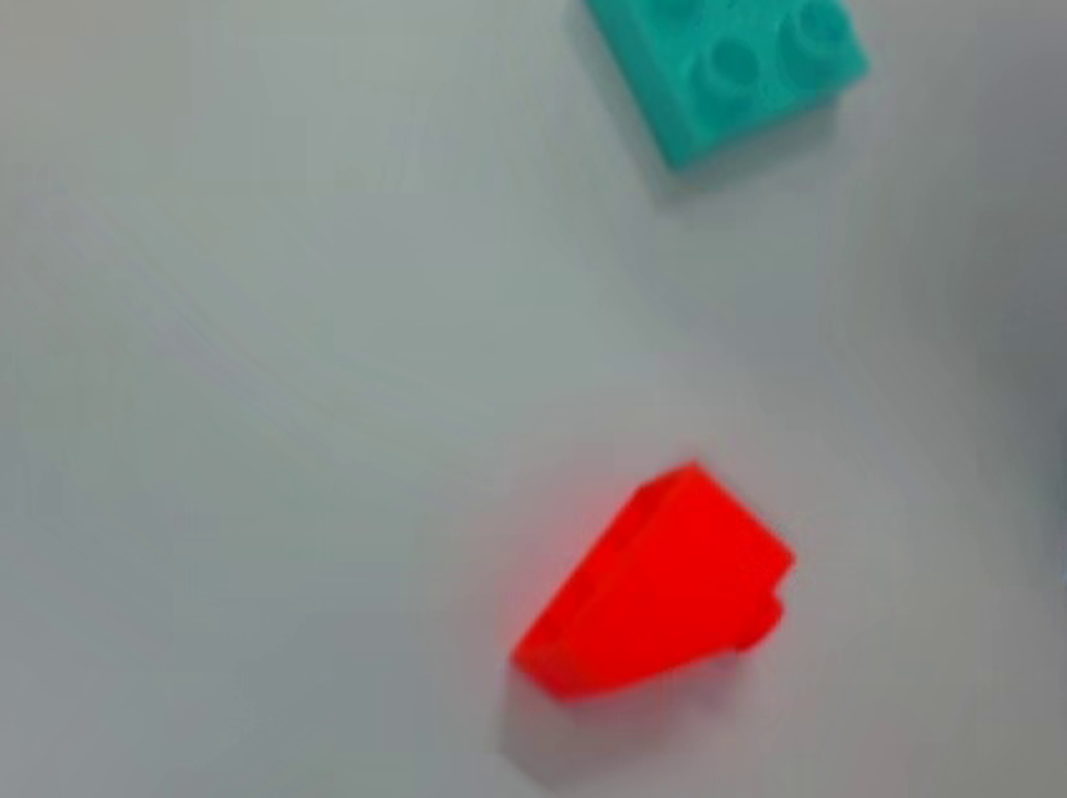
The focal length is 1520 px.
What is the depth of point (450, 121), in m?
0.213
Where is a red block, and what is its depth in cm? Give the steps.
Position in the image: (651, 583)
Edges: (597, 695), (745, 508)
Size in the image = sqrt((745 - 597)**2 + (695 - 508)**2) = 238 px
Physical size ~ 3.1 cm
Depth = focal length * physical size / size in the image = 1520 * 3.1 / 238 = 19.8 cm
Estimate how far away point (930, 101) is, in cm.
23.3
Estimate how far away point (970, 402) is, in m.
0.224
